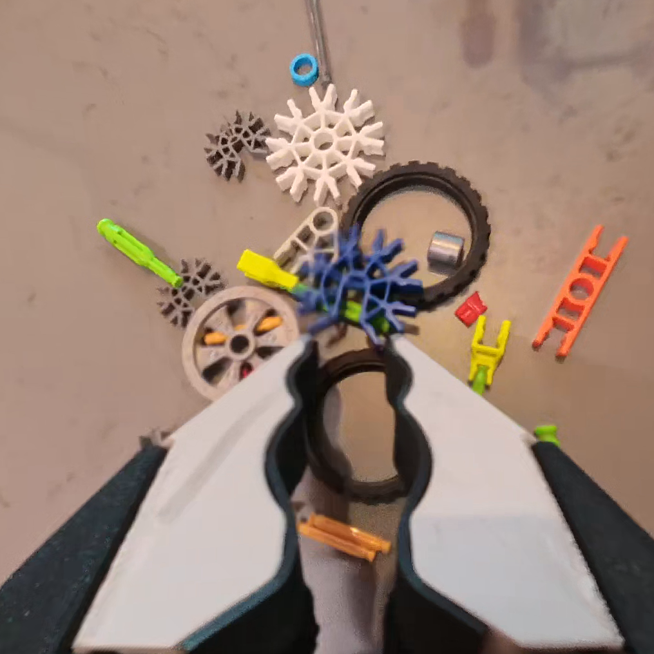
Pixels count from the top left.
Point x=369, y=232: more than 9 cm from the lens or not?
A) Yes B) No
A
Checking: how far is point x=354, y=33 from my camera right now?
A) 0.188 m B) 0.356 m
A
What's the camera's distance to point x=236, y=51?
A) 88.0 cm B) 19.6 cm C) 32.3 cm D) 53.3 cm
B
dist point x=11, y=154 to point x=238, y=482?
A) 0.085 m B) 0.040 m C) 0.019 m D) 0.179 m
D
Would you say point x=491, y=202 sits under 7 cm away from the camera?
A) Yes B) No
B
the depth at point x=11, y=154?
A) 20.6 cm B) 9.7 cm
A
